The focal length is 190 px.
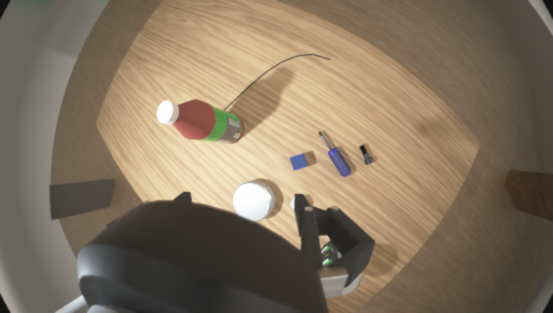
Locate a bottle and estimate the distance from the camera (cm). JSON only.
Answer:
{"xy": [201, 121], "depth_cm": 26.4}

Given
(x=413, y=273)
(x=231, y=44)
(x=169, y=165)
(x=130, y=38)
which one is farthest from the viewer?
(x=130, y=38)

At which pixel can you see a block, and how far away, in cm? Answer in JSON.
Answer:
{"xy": [298, 162], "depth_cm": 36.3}

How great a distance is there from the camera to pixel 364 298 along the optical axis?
1.166 ft

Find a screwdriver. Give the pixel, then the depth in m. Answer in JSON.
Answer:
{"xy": [337, 158], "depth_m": 0.352}

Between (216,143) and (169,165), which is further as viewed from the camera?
(169,165)

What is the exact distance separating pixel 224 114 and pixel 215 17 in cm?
35.2

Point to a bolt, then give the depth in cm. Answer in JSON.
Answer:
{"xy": [366, 155], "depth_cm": 34.7}

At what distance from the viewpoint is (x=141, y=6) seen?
1408 millimetres

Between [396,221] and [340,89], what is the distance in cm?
31.0

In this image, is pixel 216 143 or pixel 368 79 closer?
pixel 368 79

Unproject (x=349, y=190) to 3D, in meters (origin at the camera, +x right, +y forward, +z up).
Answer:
(0.148, 0.369, -0.070)

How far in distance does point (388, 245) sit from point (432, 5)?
5.672ft

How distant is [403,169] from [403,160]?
19mm

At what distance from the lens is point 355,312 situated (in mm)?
959

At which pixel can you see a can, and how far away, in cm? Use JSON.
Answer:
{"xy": [254, 200], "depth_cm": 37.5}

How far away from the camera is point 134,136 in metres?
0.500

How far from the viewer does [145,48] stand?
0.498 m

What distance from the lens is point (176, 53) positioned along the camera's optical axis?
0.462 m

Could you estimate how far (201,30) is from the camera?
0.444 metres

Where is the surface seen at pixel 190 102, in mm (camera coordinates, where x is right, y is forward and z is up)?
(-129, 259, 82)

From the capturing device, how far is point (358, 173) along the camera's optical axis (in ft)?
1.195
